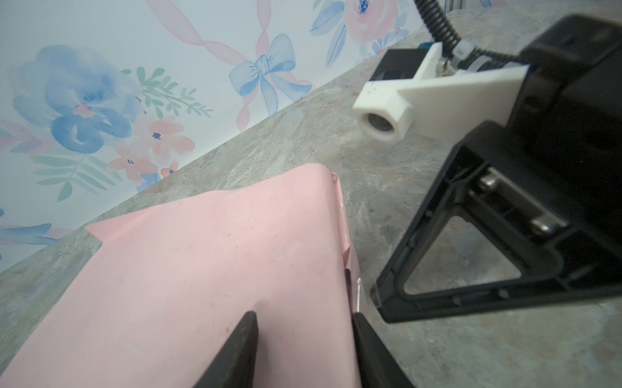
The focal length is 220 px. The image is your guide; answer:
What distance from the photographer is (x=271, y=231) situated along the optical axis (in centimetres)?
12.6

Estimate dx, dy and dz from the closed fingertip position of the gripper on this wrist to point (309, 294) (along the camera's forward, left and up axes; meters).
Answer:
(0.001, -0.002, 0.012)

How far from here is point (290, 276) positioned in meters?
0.104

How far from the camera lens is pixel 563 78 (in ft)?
0.204

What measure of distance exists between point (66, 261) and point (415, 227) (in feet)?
1.593

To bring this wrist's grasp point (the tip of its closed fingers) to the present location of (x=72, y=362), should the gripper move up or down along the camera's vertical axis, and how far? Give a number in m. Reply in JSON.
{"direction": "down", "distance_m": 0.028}

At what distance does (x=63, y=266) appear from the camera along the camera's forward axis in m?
0.328

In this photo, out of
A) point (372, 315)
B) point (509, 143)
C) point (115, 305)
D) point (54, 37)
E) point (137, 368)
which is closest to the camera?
point (509, 143)

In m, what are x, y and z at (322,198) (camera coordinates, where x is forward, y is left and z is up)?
(0.127, -0.010, 0.000)

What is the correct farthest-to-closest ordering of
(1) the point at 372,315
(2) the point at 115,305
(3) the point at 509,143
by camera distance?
(1) the point at 372,315 → (2) the point at 115,305 → (3) the point at 509,143

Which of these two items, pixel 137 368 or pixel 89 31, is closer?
pixel 137 368

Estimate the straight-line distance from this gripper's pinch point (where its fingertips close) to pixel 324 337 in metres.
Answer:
0.014

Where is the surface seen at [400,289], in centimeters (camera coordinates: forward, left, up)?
(10.0, -4.3, -3.9)

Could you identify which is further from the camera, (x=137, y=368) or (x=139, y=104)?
(x=139, y=104)

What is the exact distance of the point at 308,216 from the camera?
0.403 feet

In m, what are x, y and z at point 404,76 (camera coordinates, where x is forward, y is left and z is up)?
(0.121, -0.055, 0.064)

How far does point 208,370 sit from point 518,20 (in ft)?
2.025

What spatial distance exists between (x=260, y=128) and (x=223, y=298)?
36.9 centimetres

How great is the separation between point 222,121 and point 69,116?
230 mm

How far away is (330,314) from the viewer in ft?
0.284

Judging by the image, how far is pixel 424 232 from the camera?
98 millimetres

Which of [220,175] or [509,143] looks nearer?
[509,143]

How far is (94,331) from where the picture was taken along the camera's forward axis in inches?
4.74

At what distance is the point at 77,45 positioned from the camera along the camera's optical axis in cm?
32.0

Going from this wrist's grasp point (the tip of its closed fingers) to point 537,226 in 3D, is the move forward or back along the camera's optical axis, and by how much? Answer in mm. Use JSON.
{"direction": "back", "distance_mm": 21}

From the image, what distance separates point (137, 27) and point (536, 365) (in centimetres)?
55.5

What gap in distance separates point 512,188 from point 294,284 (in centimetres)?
9.2
